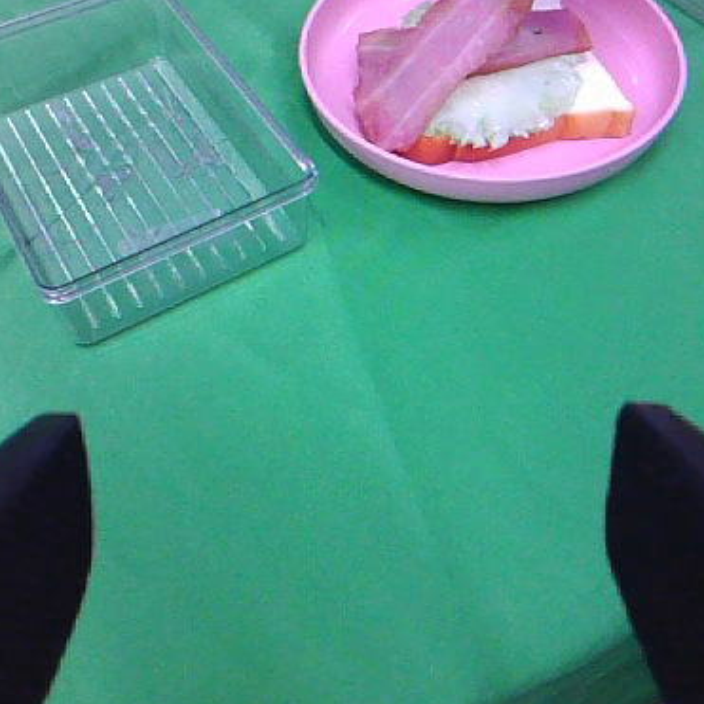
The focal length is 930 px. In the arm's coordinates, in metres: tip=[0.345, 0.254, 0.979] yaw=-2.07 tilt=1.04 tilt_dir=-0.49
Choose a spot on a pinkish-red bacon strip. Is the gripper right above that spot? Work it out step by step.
Pinkish-red bacon strip: at (473, 21)
Going straight down, the gripper lands: below the image
Gap right in the image: about 0.066 m
Gap up in the image: about 0.326 m
Image right, in the arm's axes = (cos(yaw), sin(yaw)) = (cos(-2.07), sin(-2.07)) = (-0.479, -0.878)
Image up, in the arm's axes = (-sin(yaw), cos(yaw)) = (0.878, -0.479)
Move = gap right * image right + gap up * image up = 0.066 * (-0.479, -0.878) + 0.326 * (0.878, -0.479) = (0.255, -0.214) m
New position = tip + move = (0.345, 0.254) + (0.255, -0.214) = (0.600, 0.040) m
Length of the move = sqrt(0.255^2 + (-0.214)^2) = 0.333 m
Lined up (within 0.02 m)? 0.333 >= 0.02, so no
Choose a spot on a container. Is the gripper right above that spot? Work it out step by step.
Container: at (145, 179)
Going straight down, the gripper lands: below the image
Gap right in the image: about -0.104 m
Gap up in the image: about 0.281 m
Image right, in the arm's axes = (cos(yaw), sin(yaw)) = (cos(-2.07), sin(-2.07)) = (-0.479, -0.878)
Image up, in the arm's axes = (-sin(yaw), cos(yaw)) = (0.878, -0.479)
Move = gap right * image right + gap up * image up = -0.104 * (-0.479, -0.878) + 0.281 * (0.878, -0.479) = (0.297, -0.043) m
New position = tip + move = (0.345, 0.254) + (0.297, -0.043) = (0.642, 0.211) m
Length of the move = sqrt(0.297^2 + (-0.043)^2) = 0.300 m
Lined up (within 0.02 m)? 0.300 >= 0.02, so no
